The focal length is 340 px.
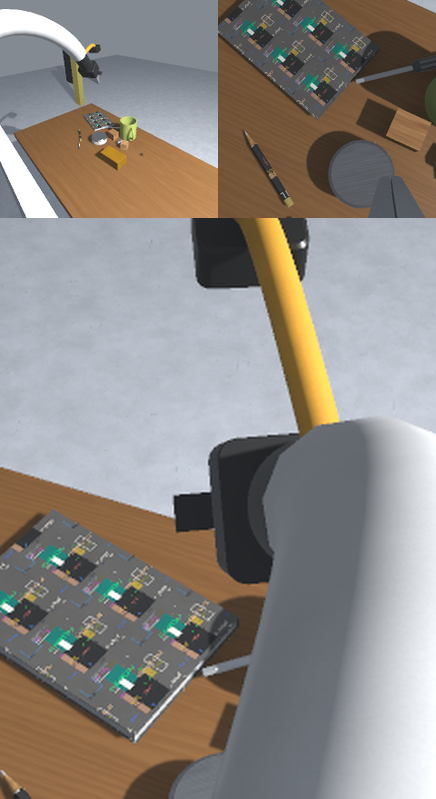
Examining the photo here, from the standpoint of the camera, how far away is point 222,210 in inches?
18.50

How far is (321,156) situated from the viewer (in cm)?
46.9

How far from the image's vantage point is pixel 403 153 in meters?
0.459

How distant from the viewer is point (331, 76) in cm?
47.1

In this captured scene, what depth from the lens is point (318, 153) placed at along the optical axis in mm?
470

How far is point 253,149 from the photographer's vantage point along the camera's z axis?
0.469m

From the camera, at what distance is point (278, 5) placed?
0.495 m

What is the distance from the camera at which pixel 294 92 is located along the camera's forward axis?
0.473 meters

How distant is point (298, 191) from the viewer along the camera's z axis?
46.4cm
